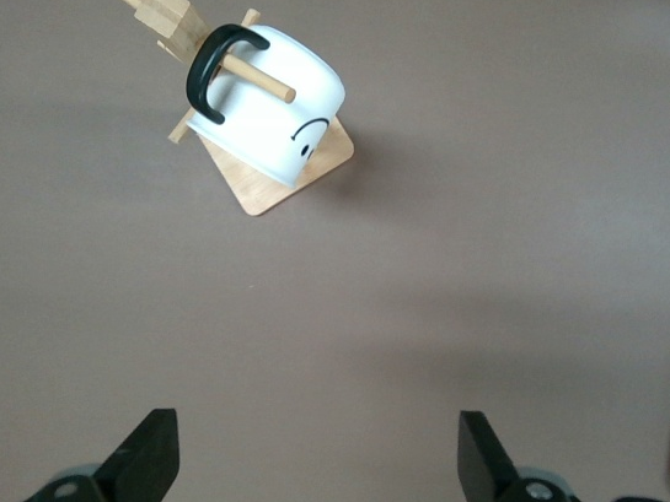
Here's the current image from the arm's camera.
**Question:** depth of point <170, 341>
**Answer:** 25 inches.

**Question:** Give me the range from the camera to point <294, 114>.
**Answer:** 13 inches.

**Question:** Between the cup located at <274, 119> and point <657, 31>, which is at greater depth?
**Answer:** Point <657, 31>.

**Question:** If I'm looking through this camera, how far away is the wooden rack located at <164, 16>?
**Answer:** 11 inches.

**Question:** How far into the scene is point <497, 316>, counting from the camera?
**Answer:** 24 inches.

